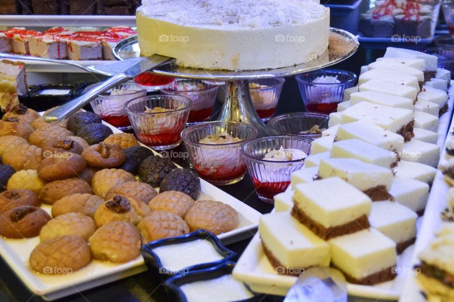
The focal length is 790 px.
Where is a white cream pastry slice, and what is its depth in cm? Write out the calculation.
Location: (331, 207)
Edges: (293, 199), (368, 214)
Apparent span = sqrt((368 - 293)^2 + (214 - 199)^2) = 76 px
Actual span: about 6.2 cm
Distance = focal length * actual span / apparent span = 790 * 6.2 / 76 = 64.4 cm
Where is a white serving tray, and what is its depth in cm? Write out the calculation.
Location: (356, 293)
Edges: (257, 291), (450, 119)
Apparent span = sqrt((450 - 257)^2 + (291 - 119)^2) = 259 px
Actual span: about 20.8 cm
Distance = focal length * actual span / apparent span = 790 * 20.8 / 259 = 63.4 cm
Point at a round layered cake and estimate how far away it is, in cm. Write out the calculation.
Location: (234, 26)
Edges: (138, 26), (328, 28)
Apparent span = sqrt((328 - 138)^2 + (28 - 26)^2) = 190 px
Actual span: about 21.4 cm
Distance = focal length * actual span / apparent span = 790 * 21.4 / 190 = 89.0 cm
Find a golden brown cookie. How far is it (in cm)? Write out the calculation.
Location: (60, 255)
Edges: (29, 261), (90, 250)
Apparent span = sqrt((90 - 29)^2 + (261 - 250)^2) = 62 px
Actual span: about 5.6 cm
Distance = focal length * actual span / apparent span = 790 * 5.6 / 62 = 71.4 cm
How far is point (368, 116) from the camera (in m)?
0.79
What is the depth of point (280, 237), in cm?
64.2
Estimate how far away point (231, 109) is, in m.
0.99
